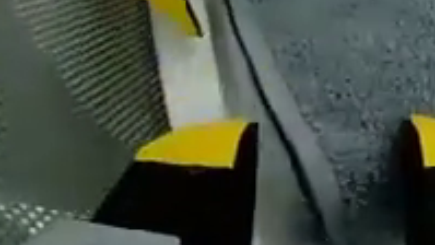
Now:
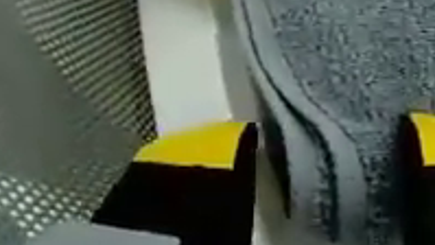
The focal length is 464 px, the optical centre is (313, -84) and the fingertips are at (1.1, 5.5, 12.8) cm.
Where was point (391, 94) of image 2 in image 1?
[386, 106]
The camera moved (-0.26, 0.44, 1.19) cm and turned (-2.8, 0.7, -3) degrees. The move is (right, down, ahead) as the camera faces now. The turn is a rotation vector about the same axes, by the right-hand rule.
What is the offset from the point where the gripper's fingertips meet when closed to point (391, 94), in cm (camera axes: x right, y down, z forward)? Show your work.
Match in image 1: (386, 106)
Lens distortion: too large to triangulate
Depth by eye ≈ 12.5 cm
Right of the camera ≈ 2.2 cm
Down from the camera ≈ 5.1 cm
From the fingertips = (right, down, depth) - fingertips = (2.2, 5.1, 12.5) - (1.1, 5.5, 12.8) = (1.1, -0.4, -0.3) cm
Would closing now pinch that exact spot? yes
